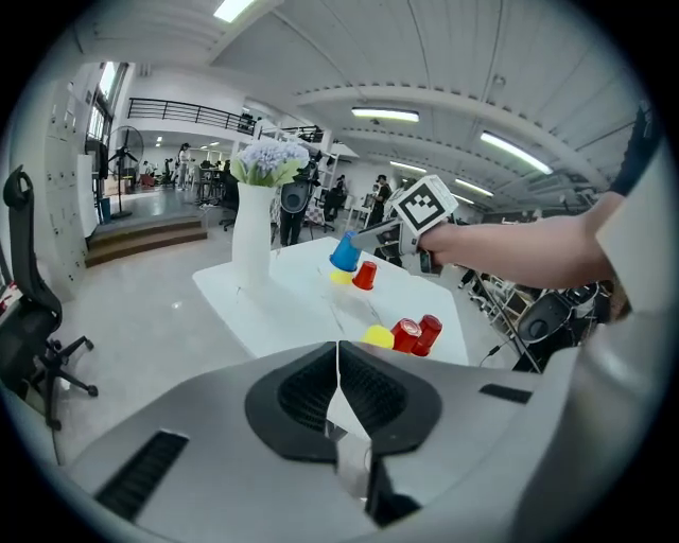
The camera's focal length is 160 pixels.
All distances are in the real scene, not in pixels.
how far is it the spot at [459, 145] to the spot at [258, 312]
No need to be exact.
4.5 m
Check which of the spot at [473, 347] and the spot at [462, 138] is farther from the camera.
the spot at [462, 138]
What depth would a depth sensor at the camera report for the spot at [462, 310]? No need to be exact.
2.1 m
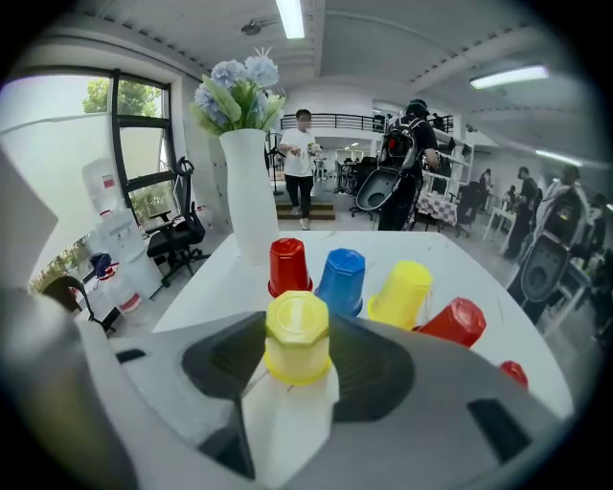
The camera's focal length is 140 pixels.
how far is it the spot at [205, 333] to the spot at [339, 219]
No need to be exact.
2.6 m
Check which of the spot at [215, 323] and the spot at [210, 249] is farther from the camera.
the spot at [210, 249]
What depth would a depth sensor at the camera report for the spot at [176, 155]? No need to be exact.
1.6 m
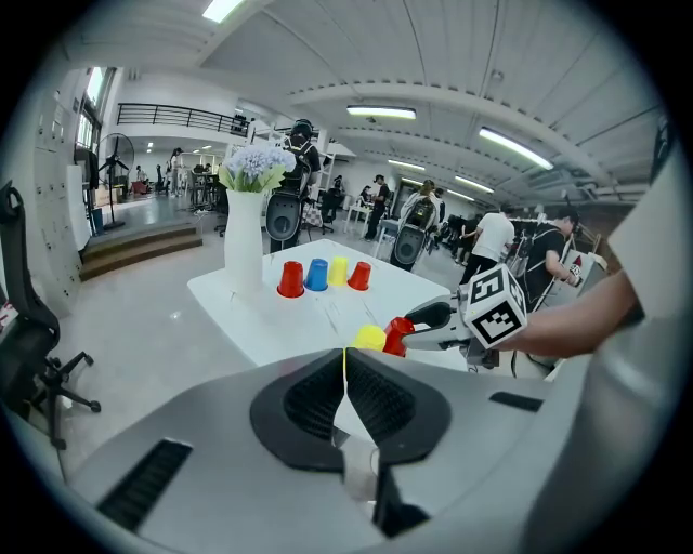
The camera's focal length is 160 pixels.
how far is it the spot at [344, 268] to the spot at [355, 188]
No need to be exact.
5.1 m
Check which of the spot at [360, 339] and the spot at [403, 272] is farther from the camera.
the spot at [403, 272]
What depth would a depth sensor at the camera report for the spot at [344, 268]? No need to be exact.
0.5 m
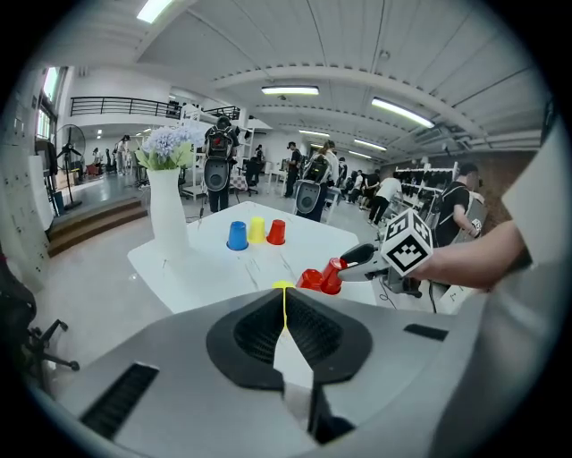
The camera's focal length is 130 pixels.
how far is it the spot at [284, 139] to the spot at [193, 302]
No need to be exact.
5.4 m
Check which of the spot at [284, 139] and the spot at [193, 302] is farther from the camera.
the spot at [284, 139]
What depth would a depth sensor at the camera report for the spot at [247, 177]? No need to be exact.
3.4 m
